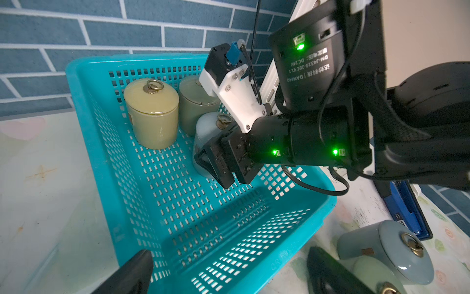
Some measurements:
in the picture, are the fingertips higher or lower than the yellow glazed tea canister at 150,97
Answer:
lower
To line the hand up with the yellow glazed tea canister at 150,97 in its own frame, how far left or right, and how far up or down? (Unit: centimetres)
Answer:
left: 11.9 cm, up: 5.1 cm
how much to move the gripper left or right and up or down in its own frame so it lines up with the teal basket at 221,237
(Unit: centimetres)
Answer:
left: 1.4 cm, down: 13.7 cm
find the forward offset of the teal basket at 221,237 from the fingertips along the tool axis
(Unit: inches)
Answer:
4.6 in
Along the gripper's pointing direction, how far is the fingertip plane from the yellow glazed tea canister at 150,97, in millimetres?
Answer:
196 mm
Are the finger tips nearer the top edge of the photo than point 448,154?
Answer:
no
